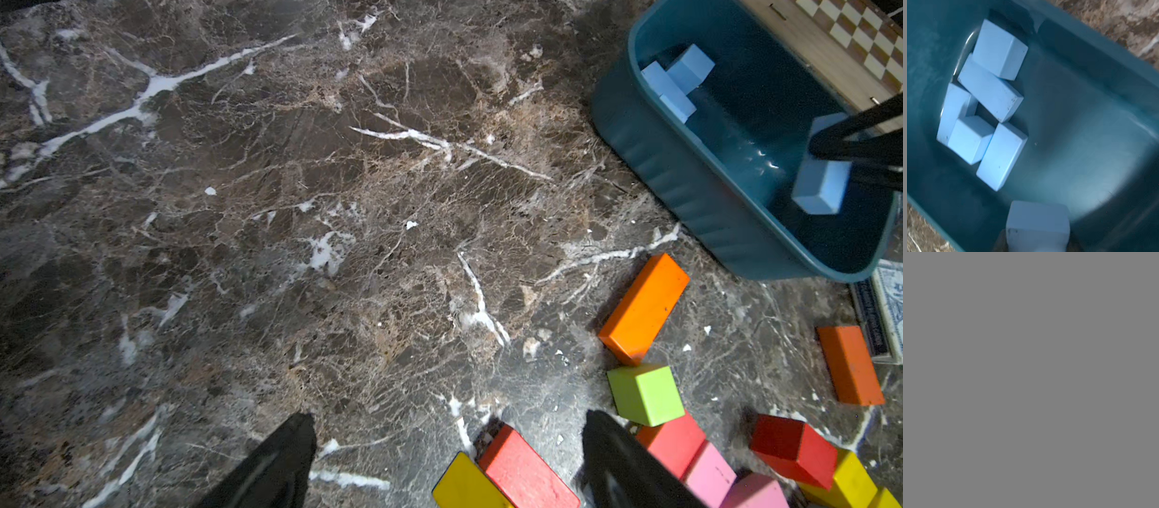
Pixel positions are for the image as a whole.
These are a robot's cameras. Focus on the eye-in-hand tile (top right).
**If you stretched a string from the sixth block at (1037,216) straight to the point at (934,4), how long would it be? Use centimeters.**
14.9

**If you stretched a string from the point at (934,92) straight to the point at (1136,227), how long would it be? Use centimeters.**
22.1

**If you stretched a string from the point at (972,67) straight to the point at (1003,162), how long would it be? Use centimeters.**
8.6

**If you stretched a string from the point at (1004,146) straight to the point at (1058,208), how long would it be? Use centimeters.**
8.5

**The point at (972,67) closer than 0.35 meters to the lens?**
Yes.

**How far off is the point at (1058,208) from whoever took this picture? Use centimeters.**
8.9

